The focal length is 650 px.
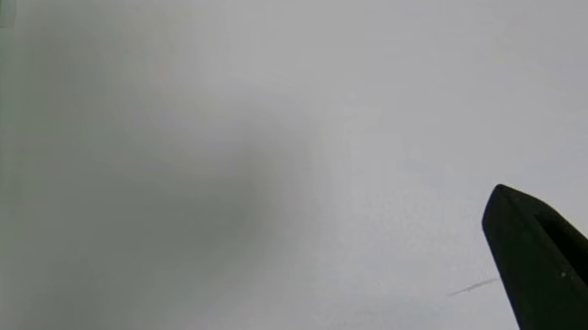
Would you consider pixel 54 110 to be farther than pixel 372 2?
No

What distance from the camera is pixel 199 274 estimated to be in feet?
0.822

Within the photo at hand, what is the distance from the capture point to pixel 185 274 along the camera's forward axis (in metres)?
0.250

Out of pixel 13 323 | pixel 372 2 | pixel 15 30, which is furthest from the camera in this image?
pixel 372 2

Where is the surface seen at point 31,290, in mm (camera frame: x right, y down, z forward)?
(-104, 49, 240)

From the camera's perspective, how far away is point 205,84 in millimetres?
264

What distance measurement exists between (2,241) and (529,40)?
227mm

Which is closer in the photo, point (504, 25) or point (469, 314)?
point (469, 314)

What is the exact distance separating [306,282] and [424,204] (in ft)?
0.184

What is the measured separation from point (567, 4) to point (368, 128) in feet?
0.313

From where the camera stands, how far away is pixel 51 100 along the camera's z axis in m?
0.254

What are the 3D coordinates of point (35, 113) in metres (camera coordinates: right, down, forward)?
(-0.105, -0.021, 0.253)

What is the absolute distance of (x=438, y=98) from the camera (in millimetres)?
276

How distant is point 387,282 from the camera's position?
260mm

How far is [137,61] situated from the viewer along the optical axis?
0.860ft

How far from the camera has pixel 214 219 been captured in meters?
0.255

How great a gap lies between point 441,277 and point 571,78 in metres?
0.096

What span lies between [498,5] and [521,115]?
46mm

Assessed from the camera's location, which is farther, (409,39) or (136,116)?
(409,39)

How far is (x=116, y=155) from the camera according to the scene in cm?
25.4

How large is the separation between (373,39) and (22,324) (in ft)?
0.597

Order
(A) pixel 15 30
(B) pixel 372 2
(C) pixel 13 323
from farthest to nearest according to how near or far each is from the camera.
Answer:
(B) pixel 372 2 > (A) pixel 15 30 > (C) pixel 13 323

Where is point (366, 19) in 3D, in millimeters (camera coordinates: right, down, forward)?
(27, -58, 278)
